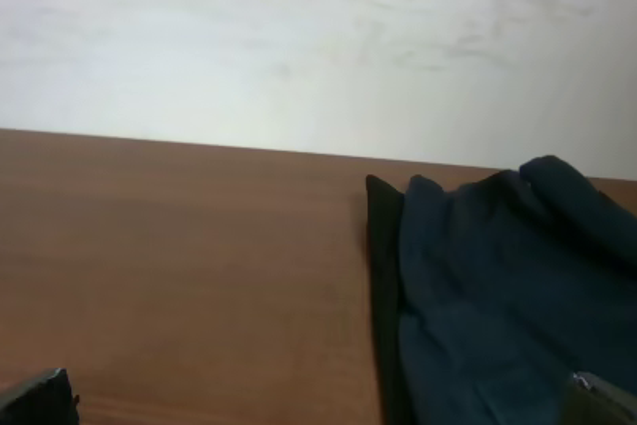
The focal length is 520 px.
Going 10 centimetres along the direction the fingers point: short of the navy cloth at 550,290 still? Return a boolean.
true
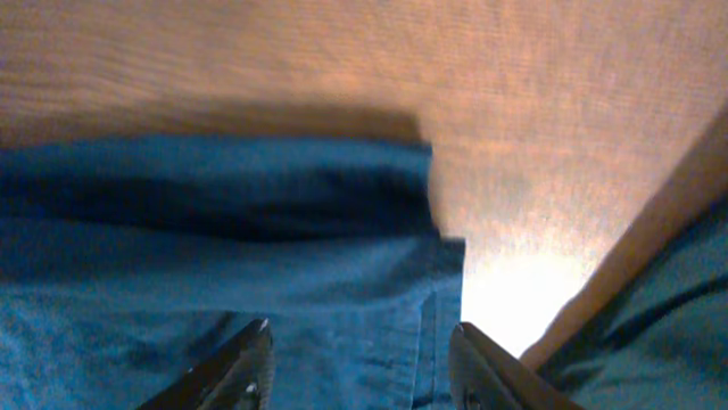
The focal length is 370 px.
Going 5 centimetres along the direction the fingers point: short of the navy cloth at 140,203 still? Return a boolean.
true
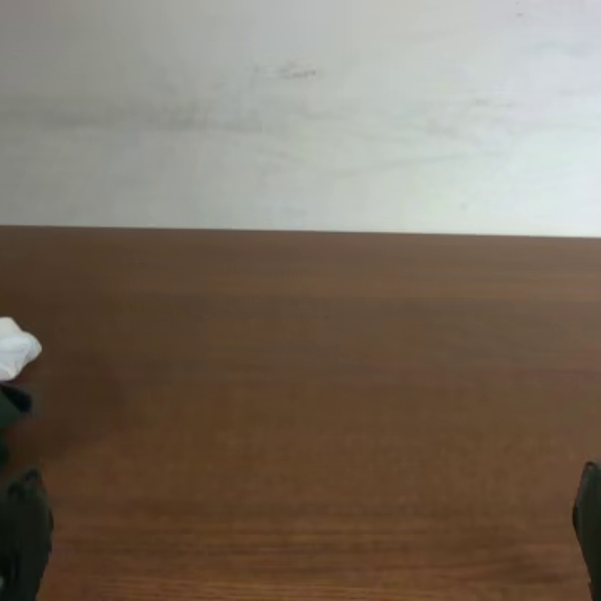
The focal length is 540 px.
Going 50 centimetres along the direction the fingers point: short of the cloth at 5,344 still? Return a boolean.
false
